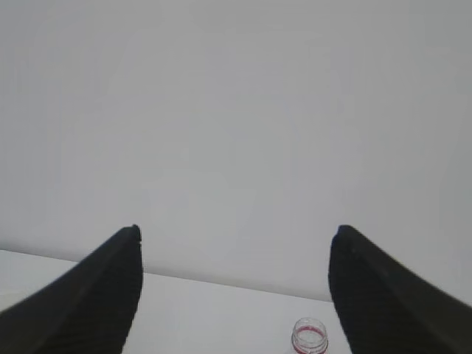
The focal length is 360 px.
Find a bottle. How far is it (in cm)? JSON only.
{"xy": [310, 338], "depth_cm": 31.6}
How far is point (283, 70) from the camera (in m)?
0.517
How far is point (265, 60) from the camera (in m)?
0.518
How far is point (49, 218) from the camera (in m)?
0.743
